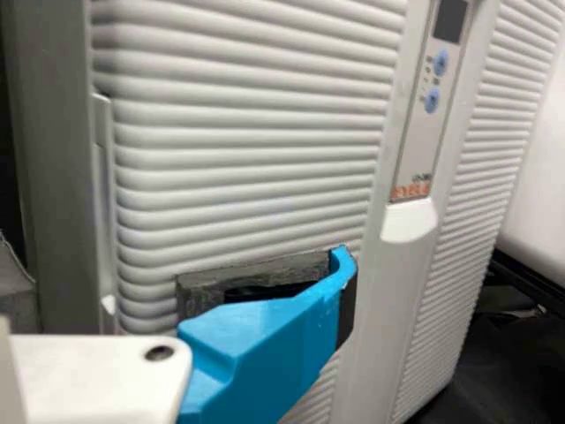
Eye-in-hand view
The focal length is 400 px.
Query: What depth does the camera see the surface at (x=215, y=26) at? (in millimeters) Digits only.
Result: 135
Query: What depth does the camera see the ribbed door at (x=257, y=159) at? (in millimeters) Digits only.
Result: 164
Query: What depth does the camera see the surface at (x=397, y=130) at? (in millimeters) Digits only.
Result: 215
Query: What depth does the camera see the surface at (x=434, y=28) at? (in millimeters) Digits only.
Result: 207
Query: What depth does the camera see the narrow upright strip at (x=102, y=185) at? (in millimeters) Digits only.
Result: 155
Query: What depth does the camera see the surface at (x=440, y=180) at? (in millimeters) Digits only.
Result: 261
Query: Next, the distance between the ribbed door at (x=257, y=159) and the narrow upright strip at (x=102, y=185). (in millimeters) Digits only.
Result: 61
